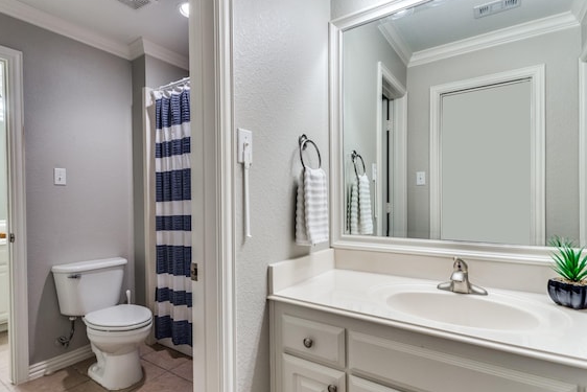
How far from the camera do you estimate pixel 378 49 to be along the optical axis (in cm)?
156

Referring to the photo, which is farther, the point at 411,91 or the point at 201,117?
the point at 411,91

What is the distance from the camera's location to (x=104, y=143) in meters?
2.28

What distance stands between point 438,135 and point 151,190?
1954mm

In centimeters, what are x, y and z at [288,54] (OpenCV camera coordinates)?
(-2, -58, 132)

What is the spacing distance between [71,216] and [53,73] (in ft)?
3.12

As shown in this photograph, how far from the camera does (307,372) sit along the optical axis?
1.07m

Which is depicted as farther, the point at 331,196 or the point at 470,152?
the point at 331,196

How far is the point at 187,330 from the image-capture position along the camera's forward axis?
2122 mm

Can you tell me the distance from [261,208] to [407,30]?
107cm

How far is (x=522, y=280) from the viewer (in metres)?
1.19

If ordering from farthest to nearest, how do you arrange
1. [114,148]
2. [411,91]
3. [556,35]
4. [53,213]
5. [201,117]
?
1. [114,148]
2. [53,213]
3. [411,91]
4. [556,35]
5. [201,117]

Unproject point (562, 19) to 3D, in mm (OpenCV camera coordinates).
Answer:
(966, -636, 1199)

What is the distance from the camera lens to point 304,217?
1312mm

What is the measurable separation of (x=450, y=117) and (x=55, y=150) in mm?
2324

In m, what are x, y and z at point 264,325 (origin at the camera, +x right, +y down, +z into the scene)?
(-0.11, 0.48, 1.15)

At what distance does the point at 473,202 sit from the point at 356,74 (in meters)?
0.82

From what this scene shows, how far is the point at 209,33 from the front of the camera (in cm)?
100

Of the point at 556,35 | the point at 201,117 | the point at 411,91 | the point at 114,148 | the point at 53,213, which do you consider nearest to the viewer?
the point at 201,117

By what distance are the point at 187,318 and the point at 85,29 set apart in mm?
2105

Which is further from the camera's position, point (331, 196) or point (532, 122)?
point (331, 196)

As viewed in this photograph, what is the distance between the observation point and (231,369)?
1002mm

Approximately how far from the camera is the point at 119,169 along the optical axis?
7.78 feet
